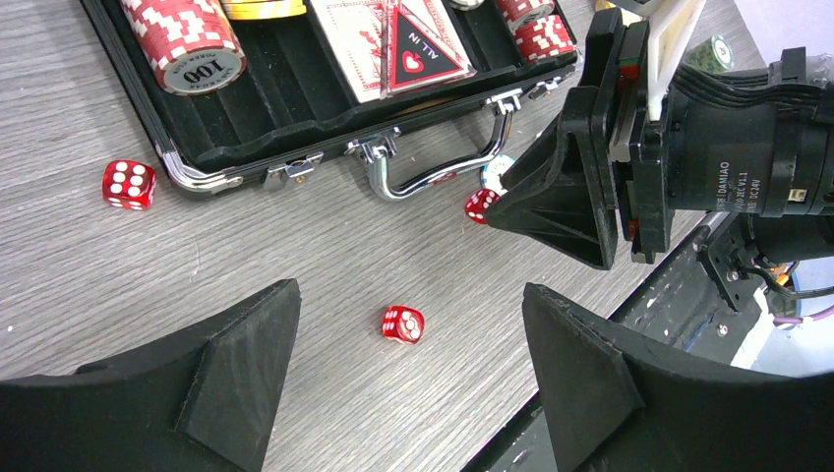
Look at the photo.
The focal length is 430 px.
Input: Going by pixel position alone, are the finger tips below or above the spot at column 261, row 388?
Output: In the image, the finger tips are above the spot at column 261, row 388.
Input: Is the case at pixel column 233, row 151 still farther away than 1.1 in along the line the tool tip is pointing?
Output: yep
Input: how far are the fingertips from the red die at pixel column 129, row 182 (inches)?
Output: 5.2 in from the fingertips.
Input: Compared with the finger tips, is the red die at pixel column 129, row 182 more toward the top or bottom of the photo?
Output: The red die at pixel column 129, row 182 is closer to the top edge than the finger tips.
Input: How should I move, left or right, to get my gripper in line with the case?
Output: Left for the case.
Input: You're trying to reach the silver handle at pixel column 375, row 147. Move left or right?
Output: I'd say left.
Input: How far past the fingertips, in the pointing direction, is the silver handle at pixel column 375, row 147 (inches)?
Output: About 3.9 in, forward only.
